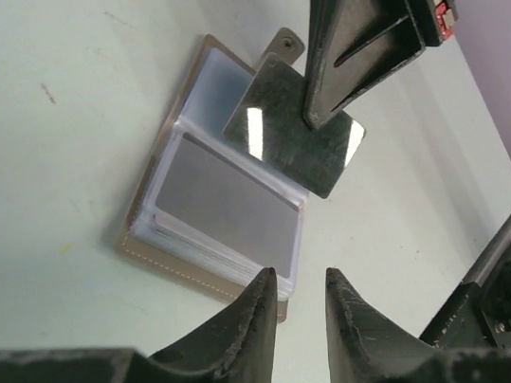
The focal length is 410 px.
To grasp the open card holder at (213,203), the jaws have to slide left.
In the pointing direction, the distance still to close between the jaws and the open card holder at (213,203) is 6.6 cm.
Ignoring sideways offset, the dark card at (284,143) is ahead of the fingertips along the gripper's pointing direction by 11.4 cm.
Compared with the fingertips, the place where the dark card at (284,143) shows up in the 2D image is higher.
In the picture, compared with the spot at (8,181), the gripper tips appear lower.
